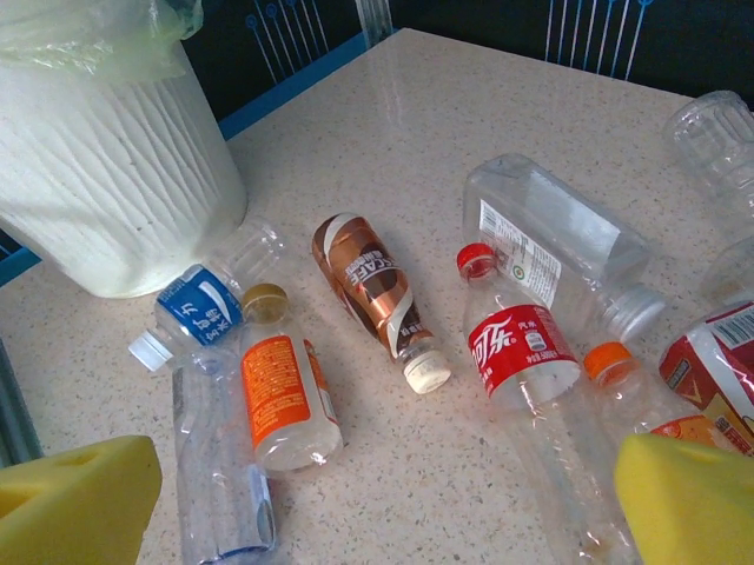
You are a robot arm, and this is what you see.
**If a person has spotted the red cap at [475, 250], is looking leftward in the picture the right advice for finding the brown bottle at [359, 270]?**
yes

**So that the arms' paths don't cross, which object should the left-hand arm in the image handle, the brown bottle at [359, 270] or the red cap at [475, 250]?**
the brown bottle

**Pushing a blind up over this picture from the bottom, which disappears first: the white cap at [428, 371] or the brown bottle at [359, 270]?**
the white cap

